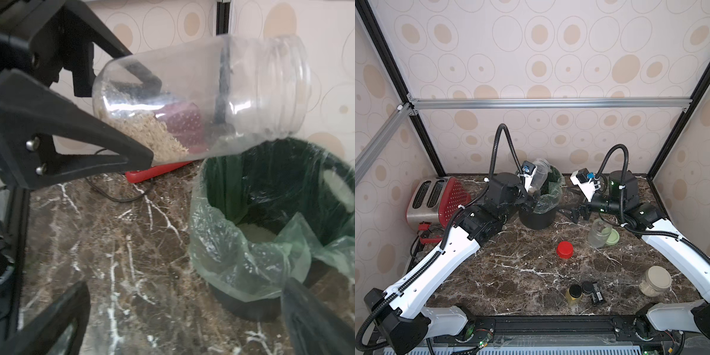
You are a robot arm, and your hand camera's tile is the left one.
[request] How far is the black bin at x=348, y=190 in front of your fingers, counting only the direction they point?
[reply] 6.3 inches more.
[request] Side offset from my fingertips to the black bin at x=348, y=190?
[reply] About 8.2 inches to the right, I think.
